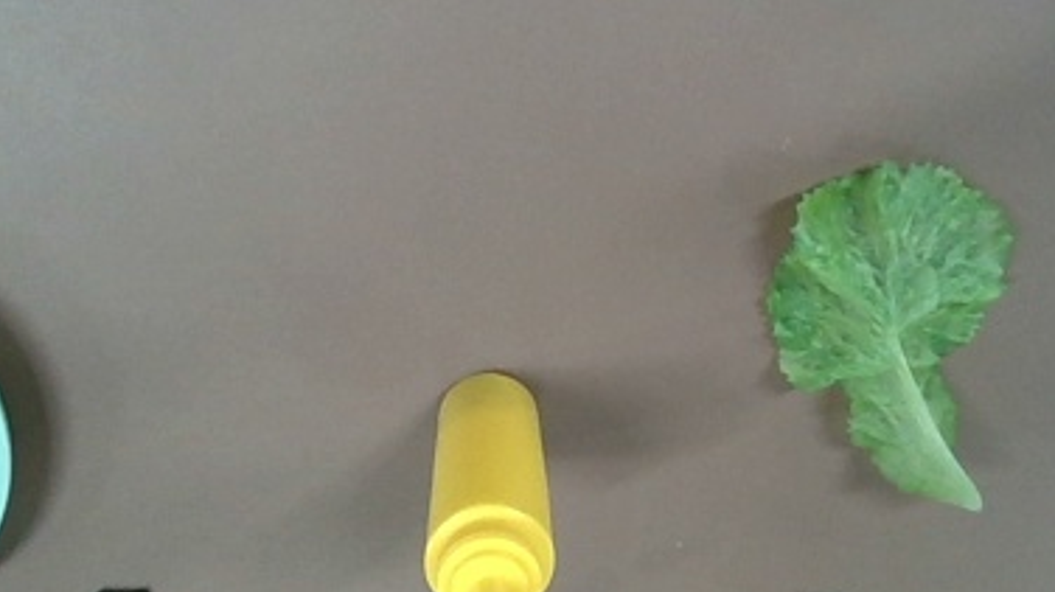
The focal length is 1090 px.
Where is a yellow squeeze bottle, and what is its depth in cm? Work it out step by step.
Pixel: (489, 551)
Opposite edges: (425, 563), (554, 563)
Size in pixels = 554 - 425 = 129 px
True size ≈ 4.7 cm
Distance = focal length * true size / size in pixels = 1090 * 4.7 / 129 = 39.7 cm
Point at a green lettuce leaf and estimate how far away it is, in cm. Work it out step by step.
Pixel: (890, 276)
Opposite edges: (868, 449), (901, 167)
Size in pixels = sqrt((901 - 868)^2 + (449 - 167)^2) = 284 px
True size ≈ 13.6 cm
Distance = focal length * true size / size in pixels = 1090 * 13.6 / 284 = 52.2 cm
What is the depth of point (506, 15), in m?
0.480
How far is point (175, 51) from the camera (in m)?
0.477
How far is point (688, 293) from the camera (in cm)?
51.8
